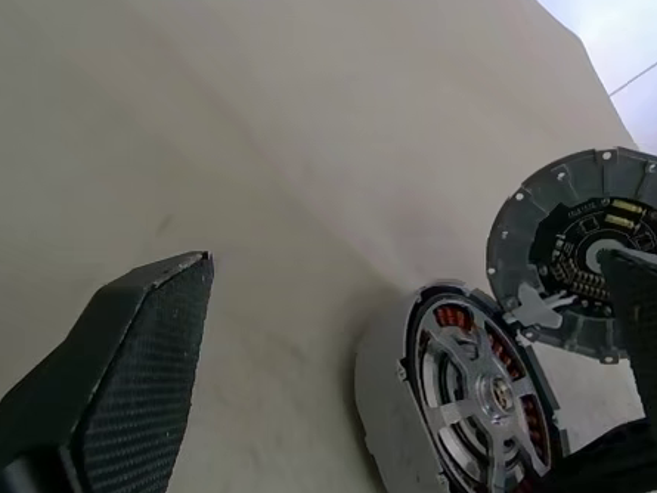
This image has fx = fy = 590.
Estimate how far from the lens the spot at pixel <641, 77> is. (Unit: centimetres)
99.3

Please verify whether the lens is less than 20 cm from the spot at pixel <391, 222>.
nope

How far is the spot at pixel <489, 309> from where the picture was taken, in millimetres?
239

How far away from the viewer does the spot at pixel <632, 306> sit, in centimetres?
9.3

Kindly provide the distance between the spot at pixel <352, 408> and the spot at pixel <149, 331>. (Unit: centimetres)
13.6

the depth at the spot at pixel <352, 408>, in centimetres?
20.1

